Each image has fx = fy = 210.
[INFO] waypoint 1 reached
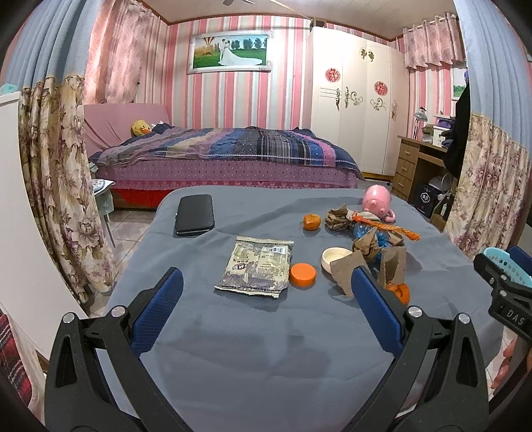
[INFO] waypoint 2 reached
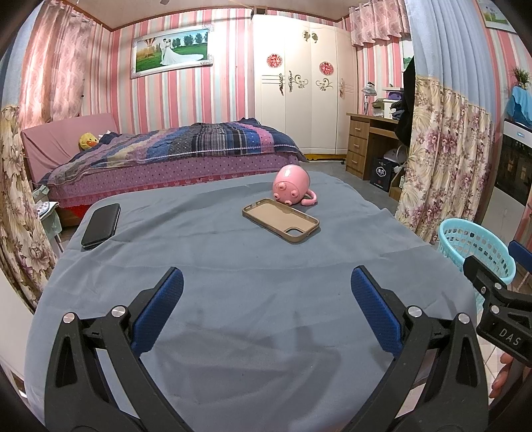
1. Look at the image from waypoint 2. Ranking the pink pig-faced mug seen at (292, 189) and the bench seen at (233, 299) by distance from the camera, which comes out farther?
It would be the pink pig-faced mug.
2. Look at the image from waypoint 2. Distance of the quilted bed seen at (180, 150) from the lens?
The depth is 1196 millimeters.
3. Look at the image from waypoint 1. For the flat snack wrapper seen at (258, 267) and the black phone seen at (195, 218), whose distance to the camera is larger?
The black phone is more distant.
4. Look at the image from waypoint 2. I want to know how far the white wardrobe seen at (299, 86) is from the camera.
Around 2373 millimeters.
